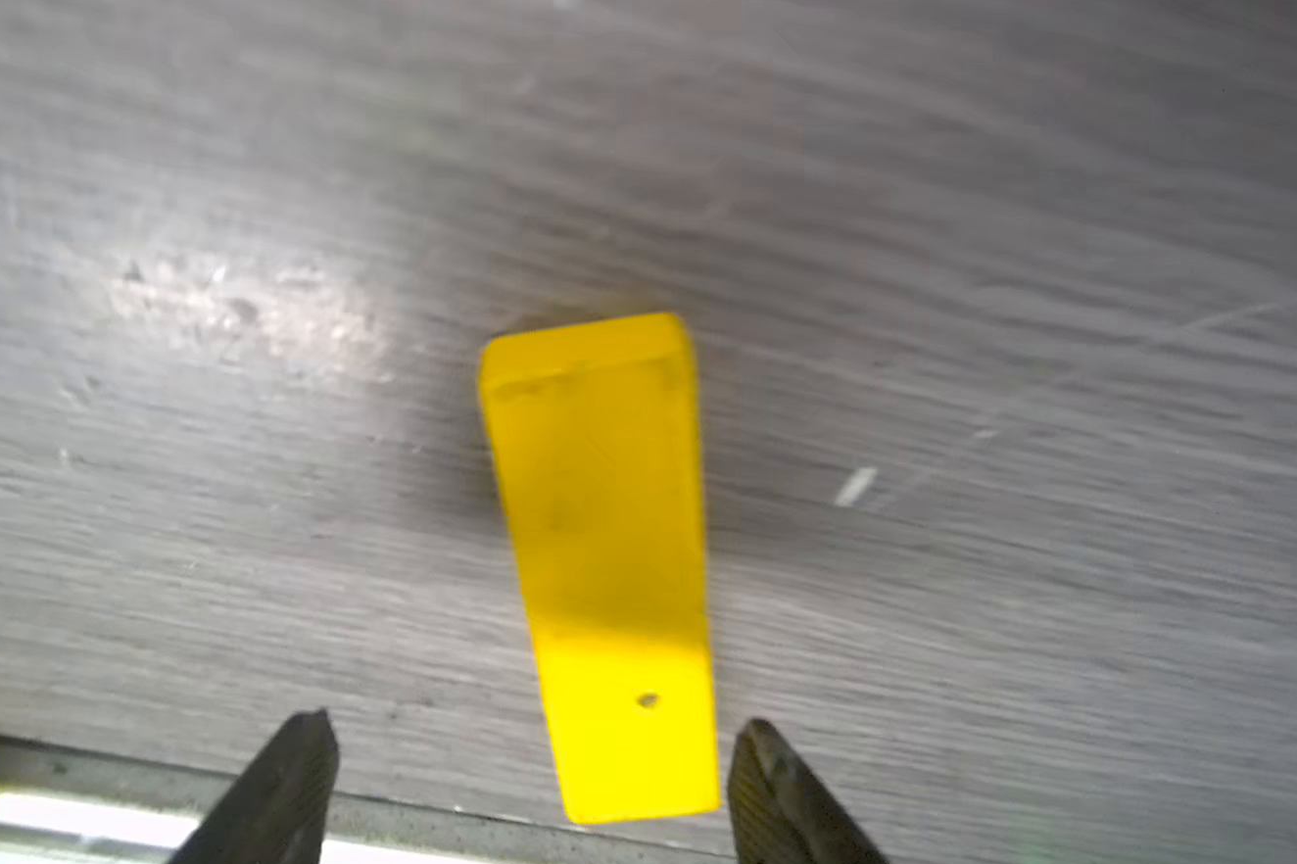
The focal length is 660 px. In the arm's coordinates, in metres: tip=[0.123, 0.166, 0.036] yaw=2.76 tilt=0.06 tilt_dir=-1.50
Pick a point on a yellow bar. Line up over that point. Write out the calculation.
Yellow bar: at (601, 555)
Spot straight below the gripper: (565, 672)
Gap right in the picture ≈ 0.005 m
Gap up in the picture ≈ 0.022 m
Picture right, in the arm's axes = (cos(yaw), sin(yaw)) = (cos(2.76), sin(2.76)) = (-0.928, 0.372)
Picture up, in the arm's axes = (-sin(yaw), cos(yaw)) = (-0.372, -0.928)
Move = gap right × picture right + gap up × picture up = 0.005 × (-0.928, 0.372) + 0.022 × (-0.372, -0.928) = (-0.013, -0.019) m
Target = tip + move = (0.123, 0.166) + (-0.013, -0.019) = (0.110, 0.147) m
Distance to move = √((-0.013)² + (-0.019)²) = 0.023 m
Already lined up (within 0.02 m)? 0.023 ≥ 0.02, so no
